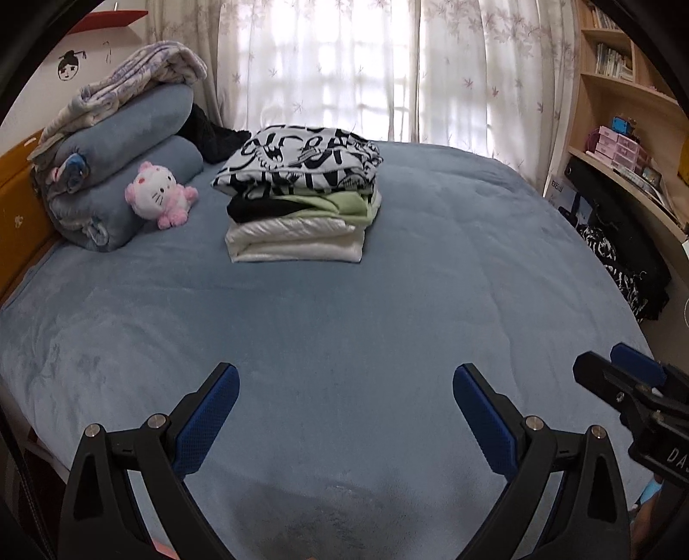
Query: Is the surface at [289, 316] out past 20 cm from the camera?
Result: yes
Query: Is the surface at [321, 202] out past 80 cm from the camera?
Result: no
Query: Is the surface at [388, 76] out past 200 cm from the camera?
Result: no
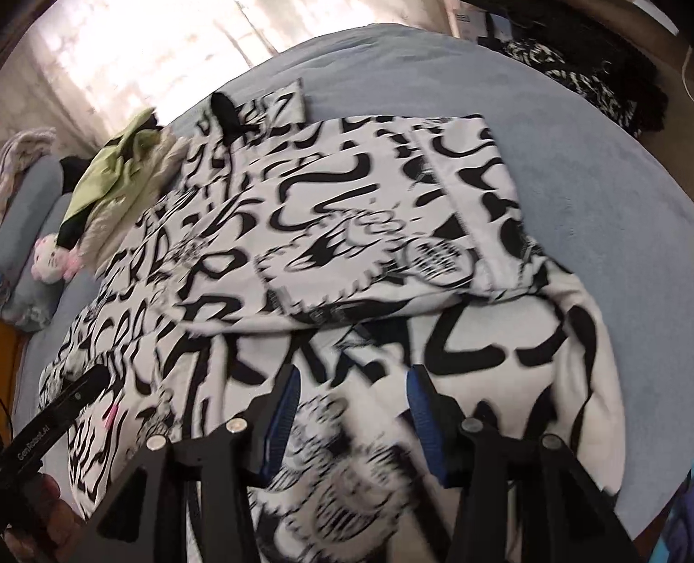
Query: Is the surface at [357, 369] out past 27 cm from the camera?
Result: no
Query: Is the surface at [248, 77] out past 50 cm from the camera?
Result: yes
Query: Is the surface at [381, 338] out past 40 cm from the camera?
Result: no
